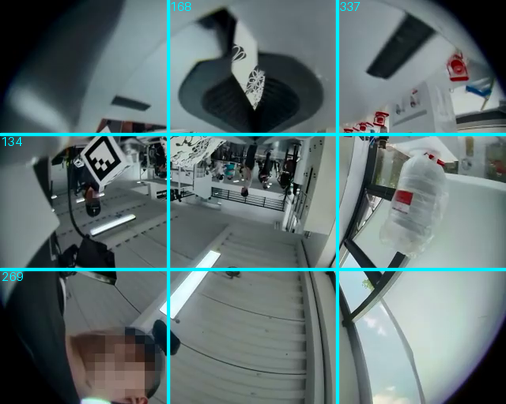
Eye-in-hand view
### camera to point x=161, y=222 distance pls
9.3 ft from the camera.

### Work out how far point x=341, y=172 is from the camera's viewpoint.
4.3 ft or so.

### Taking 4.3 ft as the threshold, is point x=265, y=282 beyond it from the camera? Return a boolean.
true

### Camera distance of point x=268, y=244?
Maybe 9.4 ft.

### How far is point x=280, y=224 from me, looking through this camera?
About 14.1 ft.

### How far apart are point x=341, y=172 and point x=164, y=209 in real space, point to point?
Just about 15.5 ft.

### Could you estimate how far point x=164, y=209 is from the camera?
The camera is 11.4 ft from point x=164, y=209.

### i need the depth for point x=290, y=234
Around 9.5 ft.

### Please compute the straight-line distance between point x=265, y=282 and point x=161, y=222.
10.2 ft or so.

